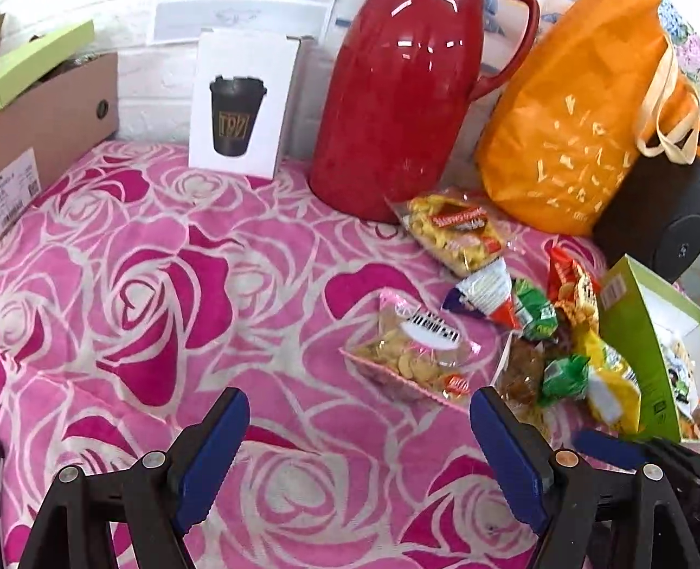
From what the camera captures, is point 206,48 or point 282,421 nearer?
point 282,421

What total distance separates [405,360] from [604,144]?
0.348 m

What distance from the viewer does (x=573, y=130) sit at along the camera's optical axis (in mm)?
262

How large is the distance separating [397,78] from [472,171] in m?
0.206

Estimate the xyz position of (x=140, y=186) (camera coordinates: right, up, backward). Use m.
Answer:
(-0.193, 0.092, -0.254)

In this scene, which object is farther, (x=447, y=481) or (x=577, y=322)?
(x=577, y=322)

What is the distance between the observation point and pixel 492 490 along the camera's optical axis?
0.159 metres

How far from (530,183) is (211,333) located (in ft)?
1.025

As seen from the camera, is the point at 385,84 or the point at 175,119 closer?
the point at 385,84

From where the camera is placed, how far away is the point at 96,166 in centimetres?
26.6

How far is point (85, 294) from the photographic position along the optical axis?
17.6 centimetres

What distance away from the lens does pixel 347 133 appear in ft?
0.873

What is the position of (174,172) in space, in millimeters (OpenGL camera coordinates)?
(-170, 110, -280)

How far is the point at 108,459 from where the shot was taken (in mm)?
122

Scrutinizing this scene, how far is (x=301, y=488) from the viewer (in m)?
0.142

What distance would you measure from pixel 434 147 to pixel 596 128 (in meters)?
0.197

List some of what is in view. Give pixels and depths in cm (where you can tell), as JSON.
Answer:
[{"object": "black speaker", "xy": [668, 212]}, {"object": "white cup carton", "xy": [245, 103], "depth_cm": 25.7}, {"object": "orange tote", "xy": [585, 103], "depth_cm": 23.7}, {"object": "pink-edged cracker packet", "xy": [406, 347], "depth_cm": 16.5}, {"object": "red jug", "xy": [406, 77], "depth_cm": 22.2}, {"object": "green box", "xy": [624, 331], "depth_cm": 24.0}]

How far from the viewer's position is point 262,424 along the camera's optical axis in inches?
6.27
